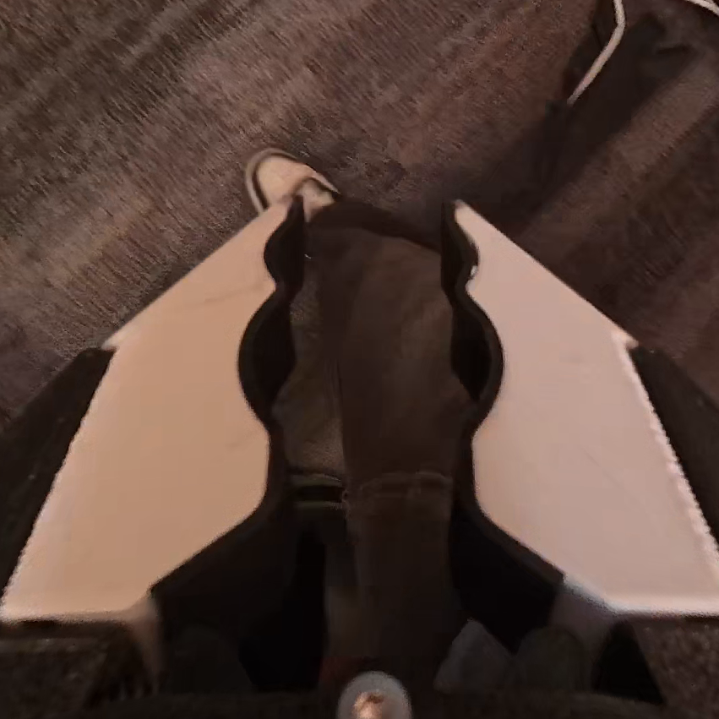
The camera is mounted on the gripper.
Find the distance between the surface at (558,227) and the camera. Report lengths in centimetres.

107.9 cm

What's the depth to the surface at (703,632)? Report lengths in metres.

0.064 m

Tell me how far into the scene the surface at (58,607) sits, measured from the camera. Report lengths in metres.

0.067 m

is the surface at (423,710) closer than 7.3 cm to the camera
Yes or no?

Yes

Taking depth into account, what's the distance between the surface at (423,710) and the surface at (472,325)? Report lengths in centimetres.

5.9 cm

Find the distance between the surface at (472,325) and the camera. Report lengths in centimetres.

10.4 cm

